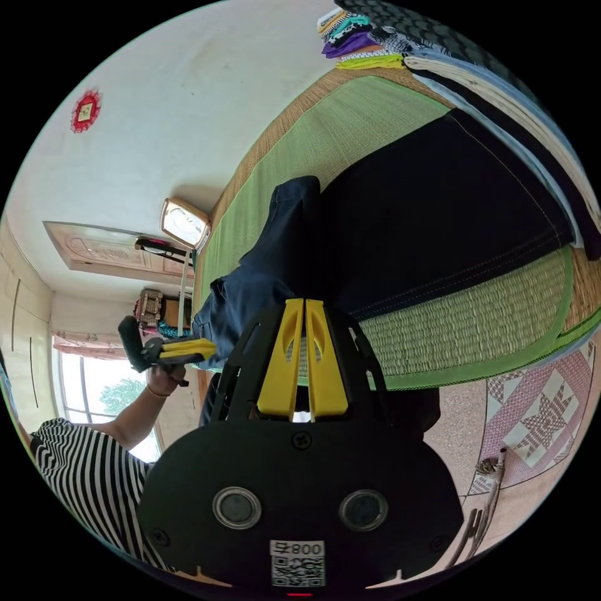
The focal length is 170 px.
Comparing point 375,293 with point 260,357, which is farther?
point 375,293

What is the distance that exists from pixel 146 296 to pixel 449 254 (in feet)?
11.384

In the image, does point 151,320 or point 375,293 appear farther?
point 151,320

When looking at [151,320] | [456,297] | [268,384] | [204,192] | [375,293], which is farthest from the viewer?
[151,320]

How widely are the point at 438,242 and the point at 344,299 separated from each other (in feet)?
0.494

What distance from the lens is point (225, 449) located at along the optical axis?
0.132 ft

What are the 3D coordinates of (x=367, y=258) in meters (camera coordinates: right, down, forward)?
(0.094, -0.067, 0.230)

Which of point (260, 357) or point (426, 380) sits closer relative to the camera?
point (260, 357)

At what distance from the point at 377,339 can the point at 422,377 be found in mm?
79

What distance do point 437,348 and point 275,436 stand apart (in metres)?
0.206

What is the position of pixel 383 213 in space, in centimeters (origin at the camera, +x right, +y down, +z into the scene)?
(11.7, -13.0, 21.3)

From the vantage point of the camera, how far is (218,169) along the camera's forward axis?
84.7 cm

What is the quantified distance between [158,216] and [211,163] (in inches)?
28.15

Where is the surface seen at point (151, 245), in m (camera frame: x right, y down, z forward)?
(-1.431, -0.587, 1.276)

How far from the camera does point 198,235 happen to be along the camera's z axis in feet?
4.111

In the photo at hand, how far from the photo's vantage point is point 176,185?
862mm

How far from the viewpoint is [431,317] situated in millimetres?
176

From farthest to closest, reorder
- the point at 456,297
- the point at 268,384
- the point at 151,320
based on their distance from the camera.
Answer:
1. the point at 151,320
2. the point at 456,297
3. the point at 268,384

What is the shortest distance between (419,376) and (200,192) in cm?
148.5

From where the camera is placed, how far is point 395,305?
203mm

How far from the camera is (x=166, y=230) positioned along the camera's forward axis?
1.165 metres

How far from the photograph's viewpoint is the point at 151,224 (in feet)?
3.672

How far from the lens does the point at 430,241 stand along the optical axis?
0.554 ft
